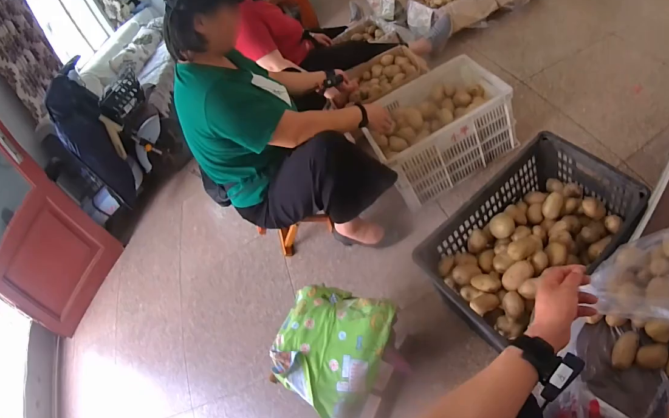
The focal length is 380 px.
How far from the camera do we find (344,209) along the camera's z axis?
1.09m

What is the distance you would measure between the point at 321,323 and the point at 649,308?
72.8cm

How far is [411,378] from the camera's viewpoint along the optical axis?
3.079 ft

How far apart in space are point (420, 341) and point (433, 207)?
450 mm

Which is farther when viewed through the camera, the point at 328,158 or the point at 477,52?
the point at 477,52

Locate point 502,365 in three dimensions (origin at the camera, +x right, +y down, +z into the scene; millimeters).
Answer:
(192, 196, 391)

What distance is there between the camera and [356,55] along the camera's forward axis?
162.4 centimetres

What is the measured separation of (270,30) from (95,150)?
127.4 centimetres

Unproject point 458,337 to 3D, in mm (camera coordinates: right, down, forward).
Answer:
(322, 359, 942)

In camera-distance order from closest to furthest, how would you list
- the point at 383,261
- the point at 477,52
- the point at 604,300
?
the point at 604,300 → the point at 383,261 → the point at 477,52

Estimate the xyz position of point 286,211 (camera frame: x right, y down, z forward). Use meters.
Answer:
(-0.143, 0.007, 1.104)

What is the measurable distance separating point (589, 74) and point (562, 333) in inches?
54.26

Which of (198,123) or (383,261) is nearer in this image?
(198,123)

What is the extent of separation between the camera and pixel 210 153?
1.00 m

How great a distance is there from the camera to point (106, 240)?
2002 millimetres

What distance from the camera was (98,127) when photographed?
6.057ft

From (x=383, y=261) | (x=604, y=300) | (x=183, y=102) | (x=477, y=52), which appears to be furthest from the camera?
(x=477, y=52)

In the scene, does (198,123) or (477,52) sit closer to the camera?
(198,123)

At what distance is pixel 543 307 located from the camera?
0.43 metres

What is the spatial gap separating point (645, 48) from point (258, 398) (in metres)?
2.25

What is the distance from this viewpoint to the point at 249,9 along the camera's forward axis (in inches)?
53.35

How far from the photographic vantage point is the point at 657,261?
0.50 metres

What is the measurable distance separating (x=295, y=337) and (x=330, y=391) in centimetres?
17.0
